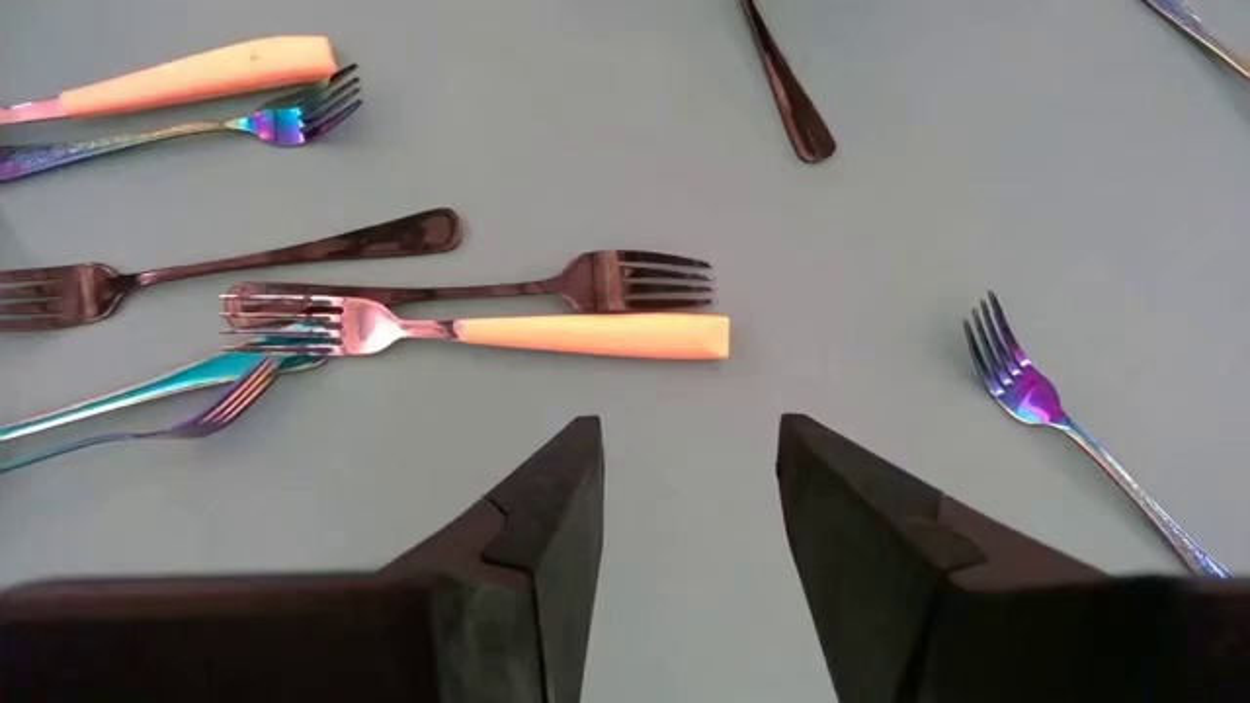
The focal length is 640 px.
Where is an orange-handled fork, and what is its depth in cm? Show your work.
Pixel: (348, 325)
Endpoints: (233, 324), (729, 329)
Size in the image = √((729 - 233)² + (329 - 324)²) = 496 px
Actual size ≈ 20.7 cm
Distance = focal length · actual size / size in the image = 640 · 20.7 / 496 = 26.7 cm
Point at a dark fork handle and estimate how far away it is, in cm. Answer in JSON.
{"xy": [418, 235], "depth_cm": 27.5}
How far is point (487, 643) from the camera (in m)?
0.052
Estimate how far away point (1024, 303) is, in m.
0.294
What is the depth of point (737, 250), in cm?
28.7
